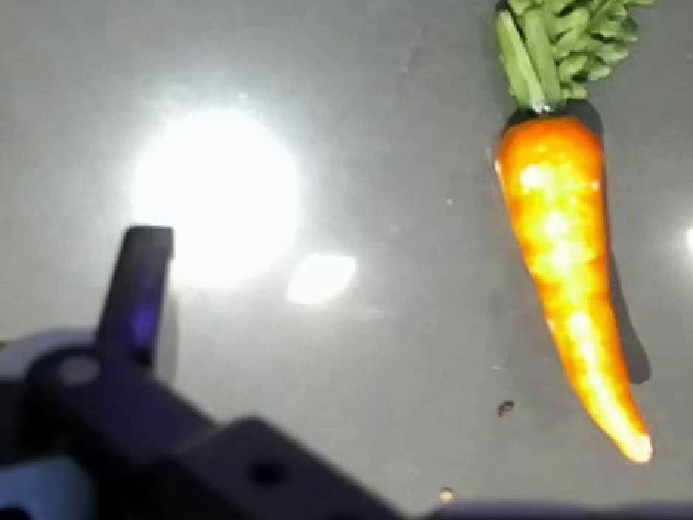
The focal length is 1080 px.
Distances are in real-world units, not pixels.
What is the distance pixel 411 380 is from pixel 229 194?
11.9 cm

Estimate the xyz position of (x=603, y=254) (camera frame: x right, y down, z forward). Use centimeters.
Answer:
(10.2, -0.3, 44.4)

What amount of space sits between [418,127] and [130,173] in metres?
0.13

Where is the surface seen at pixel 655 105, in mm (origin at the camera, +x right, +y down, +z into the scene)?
(130, -66, 465)

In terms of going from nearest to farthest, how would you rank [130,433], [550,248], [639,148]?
1. [130,433]
2. [550,248]
3. [639,148]

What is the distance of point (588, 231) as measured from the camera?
438 mm

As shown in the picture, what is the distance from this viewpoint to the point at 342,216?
48.2 cm

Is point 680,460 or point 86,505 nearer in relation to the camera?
point 86,505

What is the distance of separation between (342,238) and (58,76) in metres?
0.14

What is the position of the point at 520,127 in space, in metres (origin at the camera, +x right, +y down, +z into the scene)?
(0.071, -0.055, 0.446)

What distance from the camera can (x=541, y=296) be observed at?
44.9 centimetres

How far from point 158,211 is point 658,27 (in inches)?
9.04

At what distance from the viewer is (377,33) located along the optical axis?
460 millimetres

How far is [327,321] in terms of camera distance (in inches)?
19.52

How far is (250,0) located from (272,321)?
5.70 inches

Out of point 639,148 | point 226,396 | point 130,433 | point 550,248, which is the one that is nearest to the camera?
point 130,433

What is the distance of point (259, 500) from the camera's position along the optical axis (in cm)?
9.0

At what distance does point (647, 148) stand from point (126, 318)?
0.38 m

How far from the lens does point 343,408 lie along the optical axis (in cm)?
50.8

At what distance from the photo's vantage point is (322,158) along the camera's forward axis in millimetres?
475

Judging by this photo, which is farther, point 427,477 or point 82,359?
point 427,477

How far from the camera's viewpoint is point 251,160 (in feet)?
1.56
